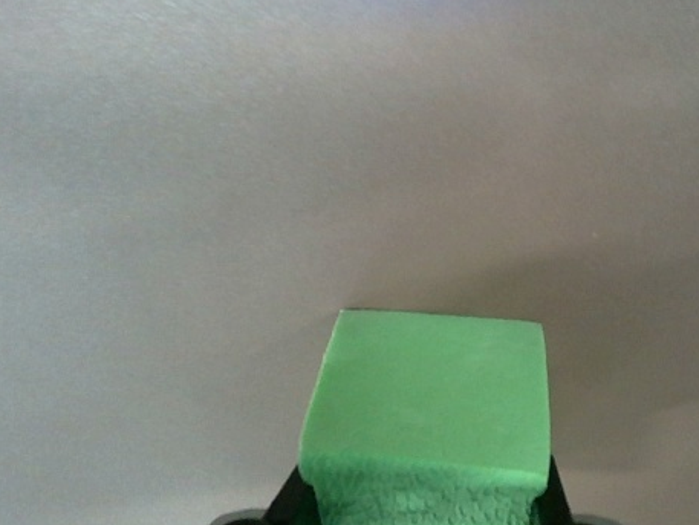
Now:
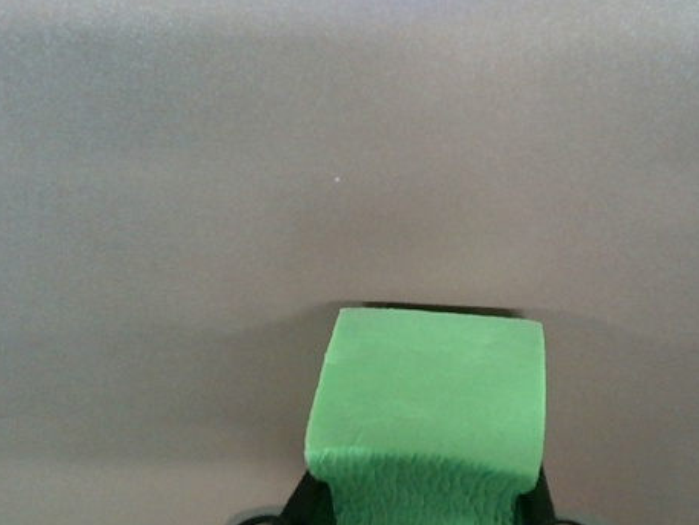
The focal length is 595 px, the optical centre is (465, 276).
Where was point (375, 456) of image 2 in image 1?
moved
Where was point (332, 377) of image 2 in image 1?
moved
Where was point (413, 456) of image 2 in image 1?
moved
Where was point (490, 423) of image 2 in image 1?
moved
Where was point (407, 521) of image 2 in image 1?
moved
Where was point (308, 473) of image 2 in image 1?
on the gripper
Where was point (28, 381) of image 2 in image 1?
out of view
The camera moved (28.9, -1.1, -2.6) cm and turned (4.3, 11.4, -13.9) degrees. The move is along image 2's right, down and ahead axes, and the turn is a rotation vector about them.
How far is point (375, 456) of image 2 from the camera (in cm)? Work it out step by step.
In image 1: it moved, so can't triangulate
Depth: about 13.0 cm
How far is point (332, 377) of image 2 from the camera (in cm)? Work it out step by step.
In image 1: it moved, so can't triangulate
Depth: about 14.9 cm
